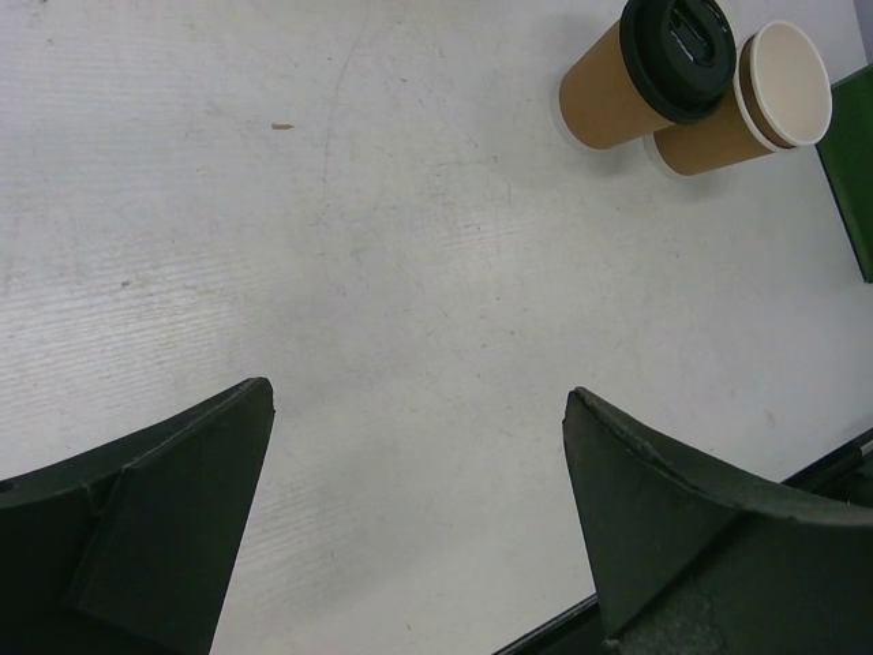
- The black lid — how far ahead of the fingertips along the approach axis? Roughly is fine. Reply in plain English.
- Approximately 0.25 meters.
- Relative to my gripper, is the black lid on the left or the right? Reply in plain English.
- Right, I think.
